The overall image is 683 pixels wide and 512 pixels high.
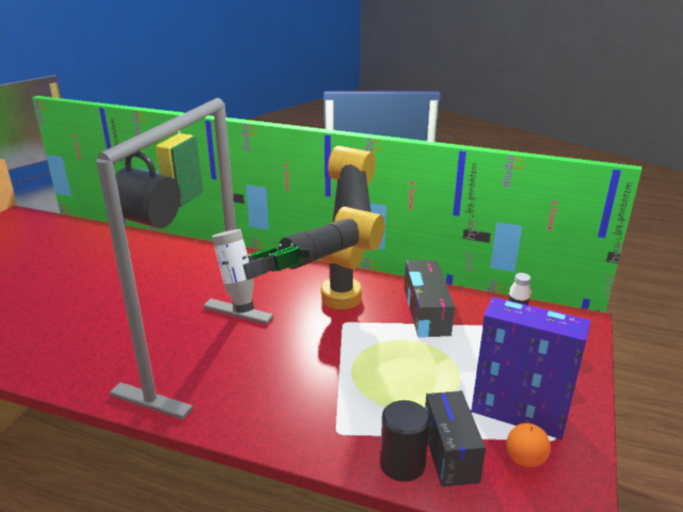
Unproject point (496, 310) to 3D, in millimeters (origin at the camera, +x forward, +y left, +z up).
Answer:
(1032, -254, -90)

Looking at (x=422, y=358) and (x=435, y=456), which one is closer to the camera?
(x=435, y=456)

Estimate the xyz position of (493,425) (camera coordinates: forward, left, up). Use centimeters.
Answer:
(110.0, -26.5, -29.4)

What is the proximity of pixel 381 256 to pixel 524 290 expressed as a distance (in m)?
0.51

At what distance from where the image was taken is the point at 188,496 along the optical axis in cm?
177.0

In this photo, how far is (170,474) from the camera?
183.8 centimetres

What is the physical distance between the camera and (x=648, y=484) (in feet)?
5.94

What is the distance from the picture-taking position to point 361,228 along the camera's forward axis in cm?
116.7

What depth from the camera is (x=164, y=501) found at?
175.4 cm

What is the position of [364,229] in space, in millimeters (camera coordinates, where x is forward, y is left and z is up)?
(1164, -42, 48)

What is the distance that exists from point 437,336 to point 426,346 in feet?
0.20

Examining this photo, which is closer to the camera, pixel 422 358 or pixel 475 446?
pixel 475 446

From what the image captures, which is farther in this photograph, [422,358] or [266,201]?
[266,201]

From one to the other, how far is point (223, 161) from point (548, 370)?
691mm

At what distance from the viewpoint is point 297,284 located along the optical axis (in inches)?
58.92

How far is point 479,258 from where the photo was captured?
1.65 m

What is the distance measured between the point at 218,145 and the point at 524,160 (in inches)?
28.60

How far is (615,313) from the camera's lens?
8.386ft

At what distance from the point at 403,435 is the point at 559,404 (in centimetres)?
28.4

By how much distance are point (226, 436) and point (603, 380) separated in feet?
2.33

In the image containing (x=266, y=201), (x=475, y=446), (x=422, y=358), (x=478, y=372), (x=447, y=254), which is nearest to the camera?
(x=475, y=446)

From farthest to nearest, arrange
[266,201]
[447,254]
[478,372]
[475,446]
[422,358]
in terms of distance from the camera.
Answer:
[266,201] → [447,254] → [422,358] → [478,372] → [475,446]

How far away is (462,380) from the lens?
1.20 m
